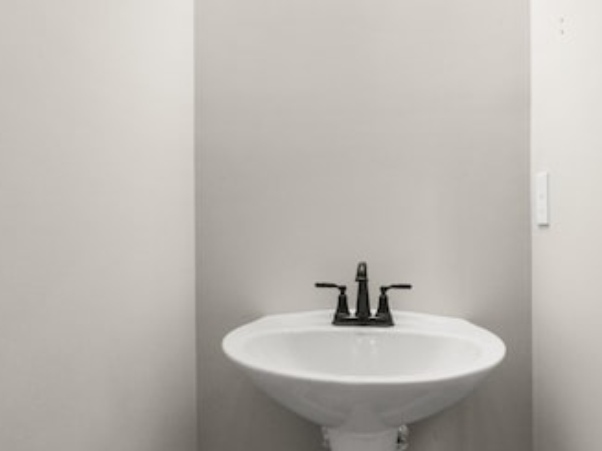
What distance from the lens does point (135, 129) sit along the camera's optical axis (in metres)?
1.26

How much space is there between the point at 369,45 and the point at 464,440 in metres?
1.08

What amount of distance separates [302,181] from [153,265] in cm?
46

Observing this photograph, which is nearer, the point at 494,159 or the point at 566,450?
the point at 566,450

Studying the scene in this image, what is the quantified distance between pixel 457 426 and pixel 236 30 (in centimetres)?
121

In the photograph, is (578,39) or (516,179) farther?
(516,179)

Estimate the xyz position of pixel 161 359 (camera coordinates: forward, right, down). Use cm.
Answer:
(137, -31, 31)

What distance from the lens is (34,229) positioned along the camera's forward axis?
89 cm

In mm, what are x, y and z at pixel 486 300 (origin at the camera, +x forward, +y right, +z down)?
(1504, 491, 199)

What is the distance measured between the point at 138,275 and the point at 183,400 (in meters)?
0.42

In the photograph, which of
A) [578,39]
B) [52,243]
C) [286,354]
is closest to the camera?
[52,243]

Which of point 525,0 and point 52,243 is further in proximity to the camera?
point 525,0

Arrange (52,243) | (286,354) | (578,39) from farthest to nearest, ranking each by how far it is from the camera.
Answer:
1. (286,354)
2. (578,39)
3. (52,243)

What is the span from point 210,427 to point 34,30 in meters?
1.09

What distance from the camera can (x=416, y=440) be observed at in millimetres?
1510

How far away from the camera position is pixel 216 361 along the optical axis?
5.23 feet

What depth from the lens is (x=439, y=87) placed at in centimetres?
154

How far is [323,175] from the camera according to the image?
157cm

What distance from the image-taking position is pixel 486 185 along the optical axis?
4.97 feet

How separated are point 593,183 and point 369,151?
630 mm

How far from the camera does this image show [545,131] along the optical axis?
1381 mm

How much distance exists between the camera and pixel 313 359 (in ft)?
4.62

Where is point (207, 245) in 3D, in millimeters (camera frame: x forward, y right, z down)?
(1599, -246, 55)
